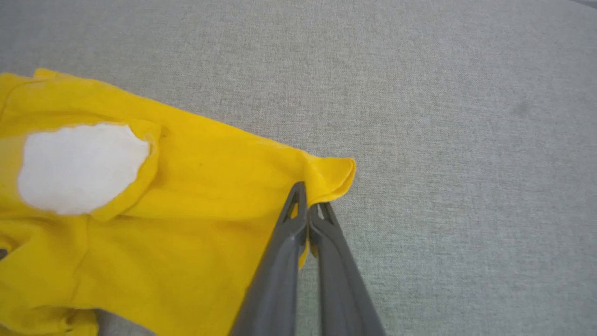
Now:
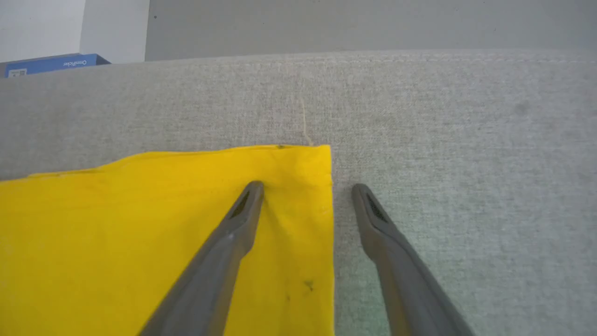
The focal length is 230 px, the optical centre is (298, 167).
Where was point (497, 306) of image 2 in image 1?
[348, 27]
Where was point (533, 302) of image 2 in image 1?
[369, 27]
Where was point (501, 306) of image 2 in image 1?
[350, 27]
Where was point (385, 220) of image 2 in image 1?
on the gripper
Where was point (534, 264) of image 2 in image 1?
[370, 14]
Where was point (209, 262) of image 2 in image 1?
on the gripper
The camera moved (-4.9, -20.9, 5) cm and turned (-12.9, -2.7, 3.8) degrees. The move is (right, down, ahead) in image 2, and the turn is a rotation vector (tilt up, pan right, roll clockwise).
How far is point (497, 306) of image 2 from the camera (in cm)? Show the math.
In image 1: (348, 27)
Lens distortion: too large to triangulate
Estimated depth ≈ 9.7 cm
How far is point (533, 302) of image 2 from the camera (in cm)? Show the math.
In image 1: (369, 27)
Lens distortion: too large to triangulate
Estimated depth ≈ 9.6 cm
